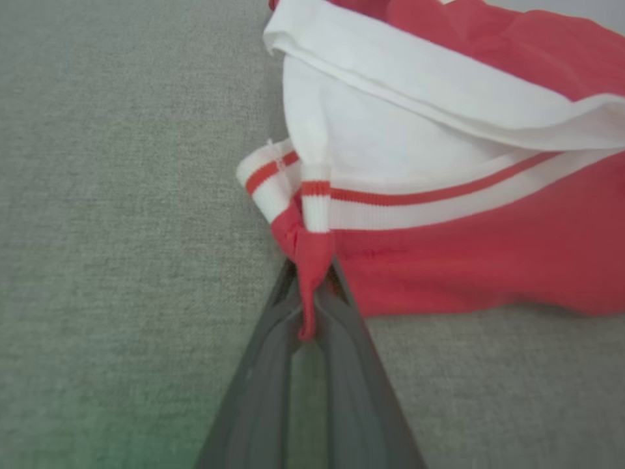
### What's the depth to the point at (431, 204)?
I'd estimate 10.9cm.

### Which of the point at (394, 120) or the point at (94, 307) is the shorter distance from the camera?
The closer one is the point at (94, 307).

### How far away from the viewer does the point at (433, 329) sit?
Its depth is about 9.9cm.

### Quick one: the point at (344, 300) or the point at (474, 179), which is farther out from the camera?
The more distant is the point at (474, 179).

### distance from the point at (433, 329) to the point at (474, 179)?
About 5.5cm, straight-line.

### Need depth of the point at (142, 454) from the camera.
7.4cm, roughly.

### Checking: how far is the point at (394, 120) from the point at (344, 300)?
I'd say 7.2cm.

